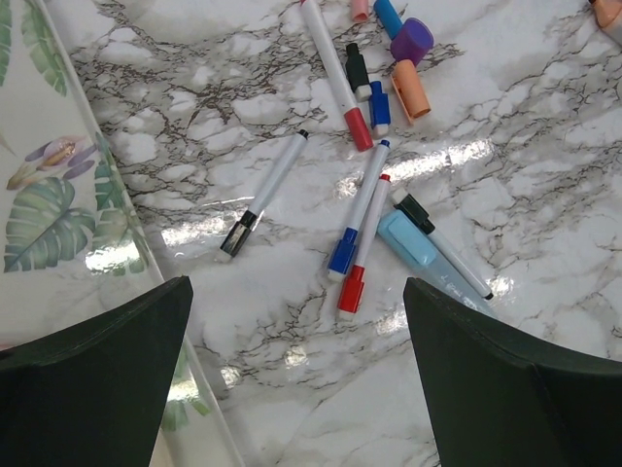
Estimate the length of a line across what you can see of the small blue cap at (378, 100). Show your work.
Real span: about 4.1 cm
Edges: (377, 80), (382, 135)
Span in the image = sqrt((382 - 377)^2 + (135 - 80)^2) = 55 px
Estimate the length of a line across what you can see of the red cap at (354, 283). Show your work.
Real span: about 3.4 cm
Edges: (346, 312), (359, 266)
Span in the image = sqrt((359 - 346)^2 + (312 - 266)^2) = 48 px
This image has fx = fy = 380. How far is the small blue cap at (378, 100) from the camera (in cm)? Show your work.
Depth = focal length * real span / span in the image = 380 * 4.1 / 55 = 28.3 cm
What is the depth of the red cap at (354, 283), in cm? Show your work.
Depth = focal length * real span / span in the image = 380 * 3.4 / 48 = 26.9 cm
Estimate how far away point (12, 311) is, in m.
0.252
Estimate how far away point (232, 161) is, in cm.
27.7
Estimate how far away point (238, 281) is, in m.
0.277
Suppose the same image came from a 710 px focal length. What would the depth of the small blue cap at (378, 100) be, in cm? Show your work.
Depth = focal length * real span / span in the image = 710 * 4.1 / 55 = 52.9 cm
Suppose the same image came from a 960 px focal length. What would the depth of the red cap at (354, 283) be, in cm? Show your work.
Depth = focal length * real span / span in the image = 960 * 3.4 / 48 = 68.0 cm
